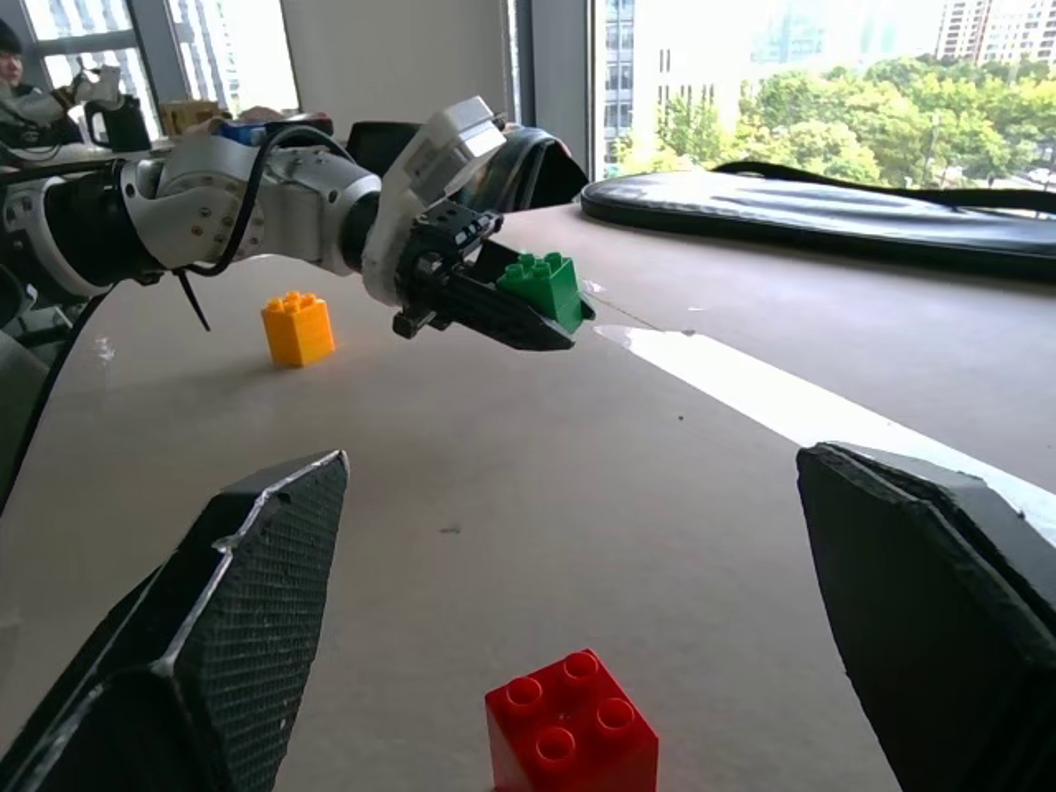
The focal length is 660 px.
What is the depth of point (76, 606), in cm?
24.9
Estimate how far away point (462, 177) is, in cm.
35.4
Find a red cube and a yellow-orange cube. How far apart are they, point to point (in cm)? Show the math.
Red cube: pixel (566, 730), depth ≈ 14.9 cm
Yellow-orange cube: pixel (299, 317), depth ≈ 42.4 cm
Difference across the image ≈ 19.9 cm
Depth difference = 42.4 - 14.9 = 27.5 cm
Distance = √(difference across the image² + depth difference²) = √(19.9² + 27.5²) = 33.9 cm
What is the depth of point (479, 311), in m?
0.34
